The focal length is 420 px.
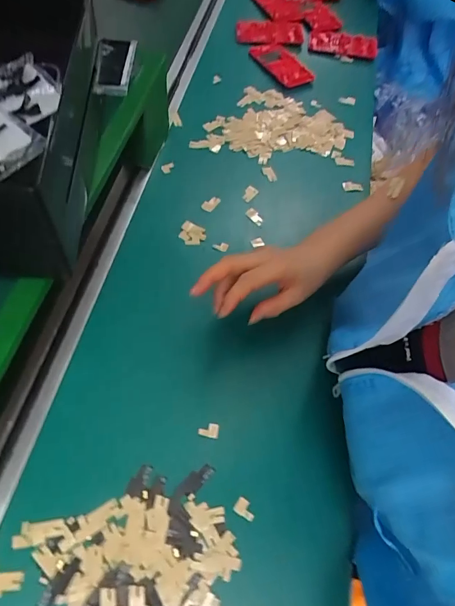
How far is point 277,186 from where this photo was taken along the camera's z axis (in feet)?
1.89

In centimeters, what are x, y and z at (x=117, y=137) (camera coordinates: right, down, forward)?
(-11.9, -18.0, 45.0)

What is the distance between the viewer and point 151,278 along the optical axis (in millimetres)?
488

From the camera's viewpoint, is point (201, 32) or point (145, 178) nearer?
point (145, 178)

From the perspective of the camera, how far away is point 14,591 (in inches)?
13.00

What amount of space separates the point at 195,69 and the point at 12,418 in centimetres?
59.0

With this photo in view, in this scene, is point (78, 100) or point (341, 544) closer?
point (341, 544)

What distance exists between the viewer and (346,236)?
1.425 ft

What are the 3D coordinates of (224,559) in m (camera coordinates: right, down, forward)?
(-0.002, 0.218, 0.353)

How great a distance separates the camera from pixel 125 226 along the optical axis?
511 millimetres

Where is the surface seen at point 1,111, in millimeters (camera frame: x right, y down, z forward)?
(-181, -154, 334)

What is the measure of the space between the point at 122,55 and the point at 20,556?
549mm

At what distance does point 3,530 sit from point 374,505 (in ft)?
0.99

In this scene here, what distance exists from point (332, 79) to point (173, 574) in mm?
732

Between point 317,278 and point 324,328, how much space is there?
76mm

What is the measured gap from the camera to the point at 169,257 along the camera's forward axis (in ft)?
1.65

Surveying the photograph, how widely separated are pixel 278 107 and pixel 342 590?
2.069ft

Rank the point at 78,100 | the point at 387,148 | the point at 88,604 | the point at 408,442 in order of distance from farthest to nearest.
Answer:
the point at 387,148, the point at 78,100, the point at 88,604, the point at 408,442

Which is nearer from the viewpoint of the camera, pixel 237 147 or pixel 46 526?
pixel 46 526

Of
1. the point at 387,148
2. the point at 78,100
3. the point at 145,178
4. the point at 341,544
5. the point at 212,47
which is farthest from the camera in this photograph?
the point at 387,148

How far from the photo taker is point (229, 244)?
0.52 metres

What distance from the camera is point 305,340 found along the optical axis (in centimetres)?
47.4

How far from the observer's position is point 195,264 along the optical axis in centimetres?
50.6
